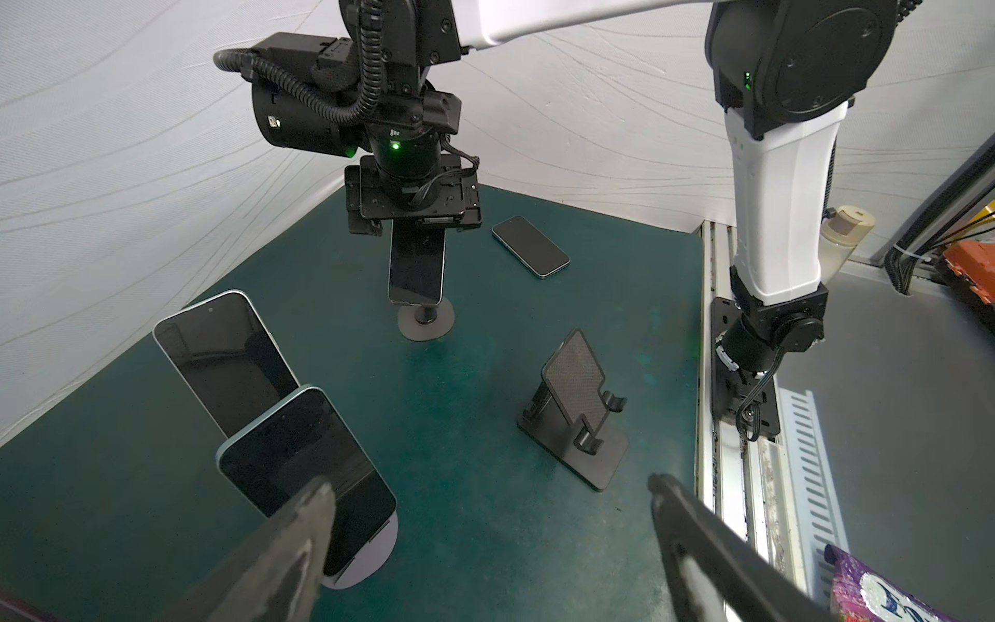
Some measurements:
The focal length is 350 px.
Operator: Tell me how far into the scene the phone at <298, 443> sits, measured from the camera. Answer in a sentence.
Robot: The phone at <298, 443> sits about 0.240 meters away.
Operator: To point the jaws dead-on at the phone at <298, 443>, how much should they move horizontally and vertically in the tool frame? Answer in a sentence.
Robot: It's 0.133 meters to the left and 0.103 meters down.
